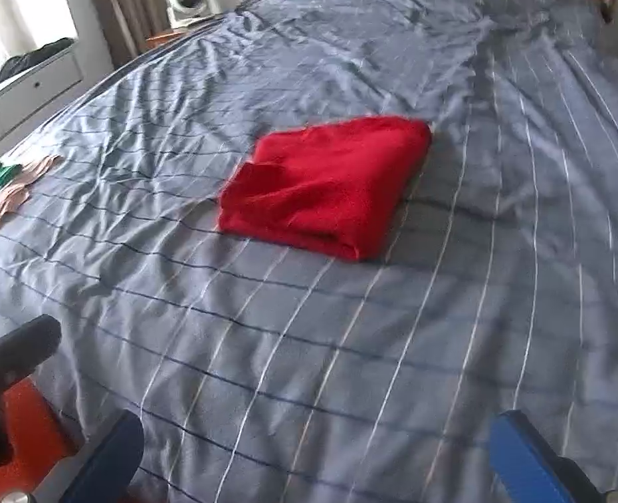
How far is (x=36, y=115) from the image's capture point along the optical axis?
5.692ft

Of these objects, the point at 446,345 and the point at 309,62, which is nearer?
the point at 446,345

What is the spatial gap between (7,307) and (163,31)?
211.1 centimetres

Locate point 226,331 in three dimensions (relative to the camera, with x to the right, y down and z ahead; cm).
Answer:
(-7.2, 6.9, 34.8)

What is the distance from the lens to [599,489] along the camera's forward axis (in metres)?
0.201

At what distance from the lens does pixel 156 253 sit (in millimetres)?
438

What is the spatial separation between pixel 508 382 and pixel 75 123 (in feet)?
3.165

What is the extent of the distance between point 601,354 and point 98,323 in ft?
1.565

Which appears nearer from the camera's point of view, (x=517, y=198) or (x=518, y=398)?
(x=518, y=398)

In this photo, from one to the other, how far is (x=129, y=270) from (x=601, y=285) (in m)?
0.495

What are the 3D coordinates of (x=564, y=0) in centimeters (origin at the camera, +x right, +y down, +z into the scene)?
(95.0, -98.7, 111.8)

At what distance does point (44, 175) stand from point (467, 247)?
28.79 inches

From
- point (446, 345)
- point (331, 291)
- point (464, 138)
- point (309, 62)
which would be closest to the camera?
point (446, 345)

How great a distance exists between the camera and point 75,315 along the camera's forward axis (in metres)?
0.392

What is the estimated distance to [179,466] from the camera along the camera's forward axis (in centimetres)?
29.2

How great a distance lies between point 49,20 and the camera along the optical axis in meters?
1.745

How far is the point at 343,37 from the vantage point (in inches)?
40.35

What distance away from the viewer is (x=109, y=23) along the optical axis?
1.931m

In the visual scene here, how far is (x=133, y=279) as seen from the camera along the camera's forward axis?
0.414 metres

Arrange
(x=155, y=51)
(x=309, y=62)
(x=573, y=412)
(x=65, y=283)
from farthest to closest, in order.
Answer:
(x=155, y=51) > (x=309, y=62) > (x=65, y=283) > (x=573, y=412)

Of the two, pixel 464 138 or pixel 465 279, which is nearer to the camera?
pixel 465 279

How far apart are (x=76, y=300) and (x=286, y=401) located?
27.2cm

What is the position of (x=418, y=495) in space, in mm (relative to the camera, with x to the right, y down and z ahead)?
(75, 165, 238)
